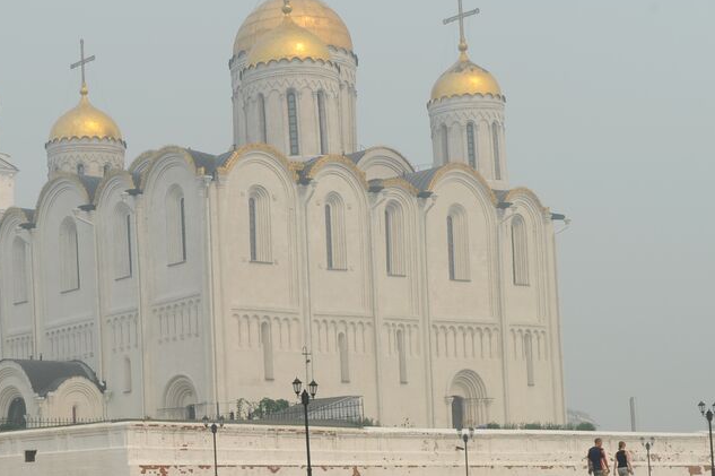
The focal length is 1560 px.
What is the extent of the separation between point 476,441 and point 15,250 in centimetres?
2554

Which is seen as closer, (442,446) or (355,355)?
(442,446)

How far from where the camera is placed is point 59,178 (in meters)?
64.3

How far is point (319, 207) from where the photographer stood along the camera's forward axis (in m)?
60.2

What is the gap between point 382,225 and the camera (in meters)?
62.8

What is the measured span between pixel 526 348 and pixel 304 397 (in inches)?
1203

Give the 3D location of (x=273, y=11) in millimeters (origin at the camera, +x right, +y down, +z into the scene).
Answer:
(-3703, -9962, 69117)

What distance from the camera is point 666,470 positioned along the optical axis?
5759 centimetres

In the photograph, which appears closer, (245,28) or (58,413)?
(58,413)

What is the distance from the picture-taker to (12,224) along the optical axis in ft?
221

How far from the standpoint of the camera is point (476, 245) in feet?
218

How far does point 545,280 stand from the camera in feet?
226

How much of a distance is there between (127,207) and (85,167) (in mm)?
13919

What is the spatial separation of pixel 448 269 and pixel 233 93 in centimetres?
1245

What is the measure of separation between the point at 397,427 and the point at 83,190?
18.8 meters

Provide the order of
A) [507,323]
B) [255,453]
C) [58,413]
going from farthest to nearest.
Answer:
[507,323] → [58,413] → [255,453]

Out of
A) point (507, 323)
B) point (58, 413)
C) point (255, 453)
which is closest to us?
point (255, 453)

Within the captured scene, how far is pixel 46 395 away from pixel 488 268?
2035 cm

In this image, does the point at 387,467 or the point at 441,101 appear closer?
the point at 387,467

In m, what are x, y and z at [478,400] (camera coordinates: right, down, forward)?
(4.97, 6.73, 65.01)

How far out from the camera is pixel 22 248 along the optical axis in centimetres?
6739

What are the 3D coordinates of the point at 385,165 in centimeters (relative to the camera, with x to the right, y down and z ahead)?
(123, -322, 7017)

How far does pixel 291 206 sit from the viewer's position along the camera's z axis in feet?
193
